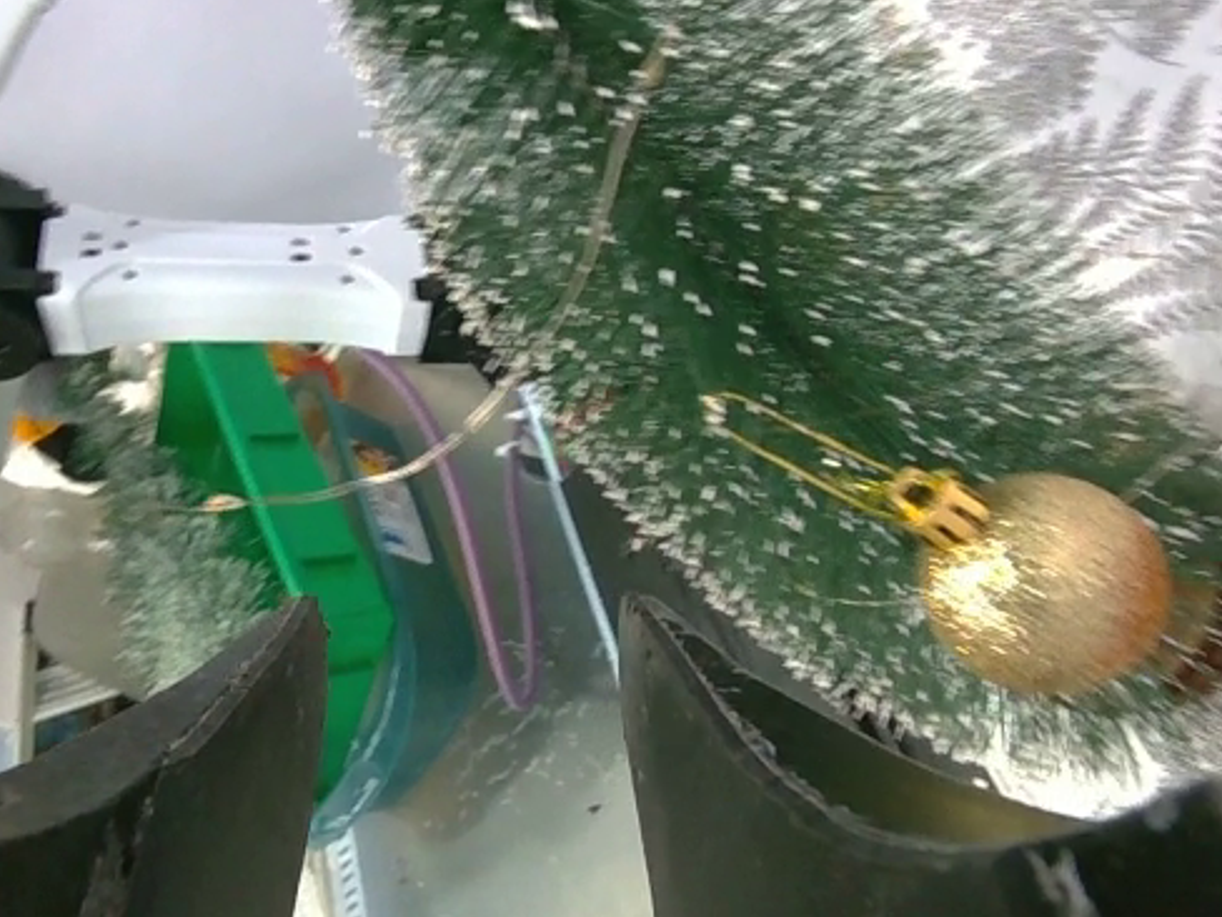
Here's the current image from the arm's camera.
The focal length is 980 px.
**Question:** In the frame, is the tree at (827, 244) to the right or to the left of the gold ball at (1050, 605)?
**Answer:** Left.

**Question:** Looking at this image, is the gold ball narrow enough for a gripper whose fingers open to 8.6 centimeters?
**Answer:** Yes.

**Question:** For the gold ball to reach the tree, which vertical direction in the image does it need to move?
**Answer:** Up.

